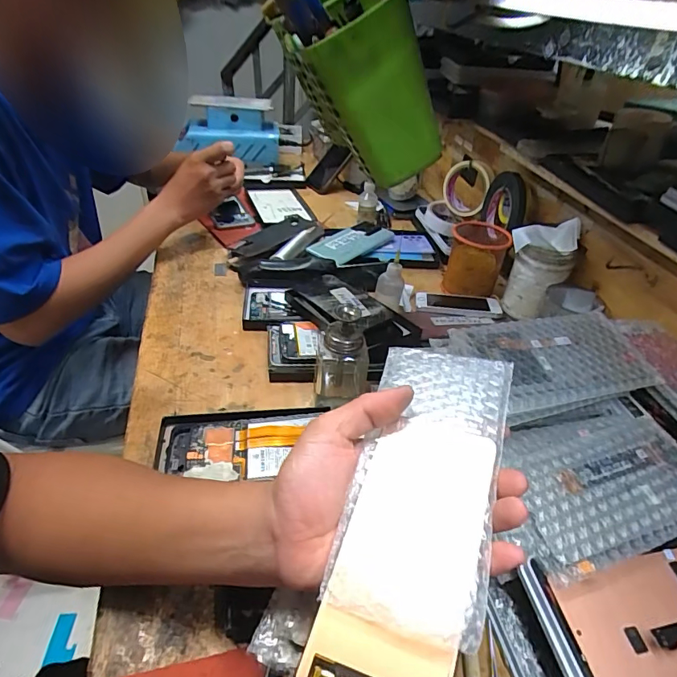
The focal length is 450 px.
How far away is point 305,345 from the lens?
0.53 meters

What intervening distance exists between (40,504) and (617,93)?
79.2 centimetres

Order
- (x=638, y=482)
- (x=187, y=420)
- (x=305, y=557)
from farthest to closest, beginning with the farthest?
(x=187, y=420) > (x=638, y=482) > (x=305, y=557)

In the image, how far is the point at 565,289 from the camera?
1.879 ft

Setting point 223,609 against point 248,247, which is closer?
point 223,609

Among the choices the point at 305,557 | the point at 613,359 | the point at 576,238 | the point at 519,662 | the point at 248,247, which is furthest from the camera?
the point at 248,247

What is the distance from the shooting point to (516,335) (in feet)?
1.32

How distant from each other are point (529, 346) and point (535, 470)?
4.27 inches

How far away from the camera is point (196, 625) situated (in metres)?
0.32

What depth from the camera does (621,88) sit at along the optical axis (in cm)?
59.3

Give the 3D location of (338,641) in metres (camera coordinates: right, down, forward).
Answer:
(0.000, 0.153, 0.227)

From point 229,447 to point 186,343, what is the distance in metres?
0.19

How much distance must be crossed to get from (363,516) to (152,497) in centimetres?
15.1

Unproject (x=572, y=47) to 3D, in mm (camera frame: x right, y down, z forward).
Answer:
(120, -150, 231)

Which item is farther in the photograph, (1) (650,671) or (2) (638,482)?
(2) (638,482)

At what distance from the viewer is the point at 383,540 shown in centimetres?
25.1

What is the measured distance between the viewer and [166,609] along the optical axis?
1.085 feet

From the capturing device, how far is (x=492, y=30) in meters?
0.24

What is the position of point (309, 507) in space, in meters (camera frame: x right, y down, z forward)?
(-0.017, 0.097, 0.257)

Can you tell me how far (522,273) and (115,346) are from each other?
0.64 meters

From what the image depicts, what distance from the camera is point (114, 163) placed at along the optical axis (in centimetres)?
90.3

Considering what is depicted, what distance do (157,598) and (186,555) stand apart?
8.5 centimetres

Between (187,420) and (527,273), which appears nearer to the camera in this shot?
(187,420)
